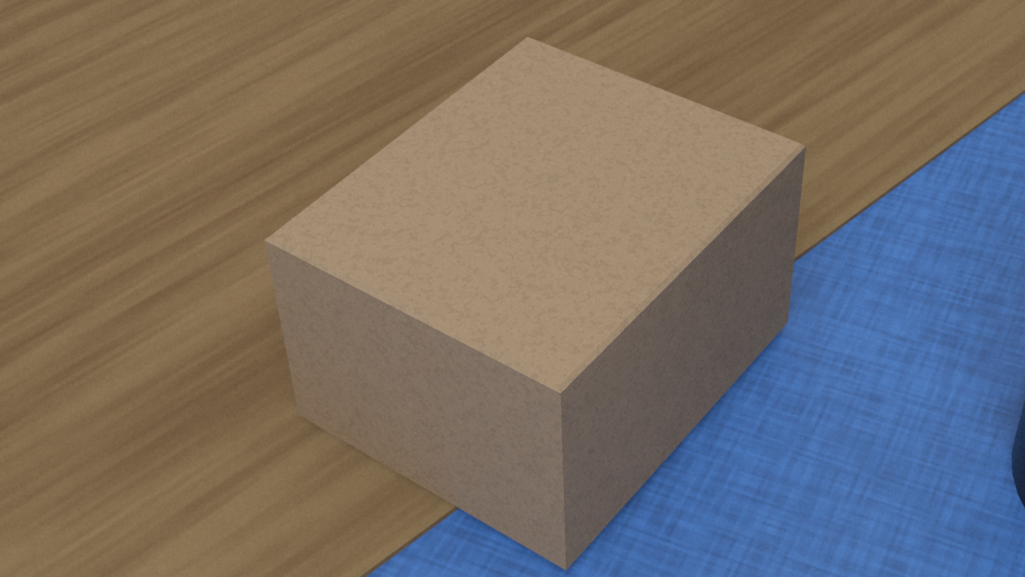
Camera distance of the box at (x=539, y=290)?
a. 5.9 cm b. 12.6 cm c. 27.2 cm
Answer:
c. 27.2 cm
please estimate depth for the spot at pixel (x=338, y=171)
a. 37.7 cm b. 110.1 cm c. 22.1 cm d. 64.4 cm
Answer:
a. 37.7 cm
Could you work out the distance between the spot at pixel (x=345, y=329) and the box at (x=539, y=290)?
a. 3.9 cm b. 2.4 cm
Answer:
a. 3.9 cm
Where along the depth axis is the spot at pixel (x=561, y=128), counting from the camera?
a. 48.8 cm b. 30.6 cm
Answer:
b. 30.6 cm
